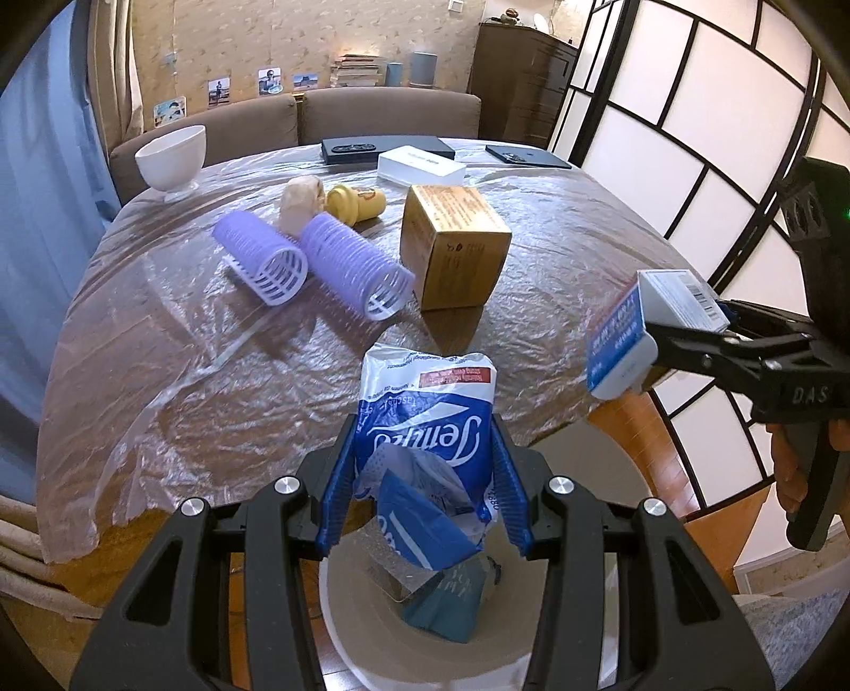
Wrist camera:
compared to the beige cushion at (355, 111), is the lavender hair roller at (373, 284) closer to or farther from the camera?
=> Closer.
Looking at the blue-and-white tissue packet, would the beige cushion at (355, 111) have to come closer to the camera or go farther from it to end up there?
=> Closer.
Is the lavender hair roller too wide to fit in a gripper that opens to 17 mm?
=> Yes.
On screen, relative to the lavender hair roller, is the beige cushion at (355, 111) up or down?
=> Up.
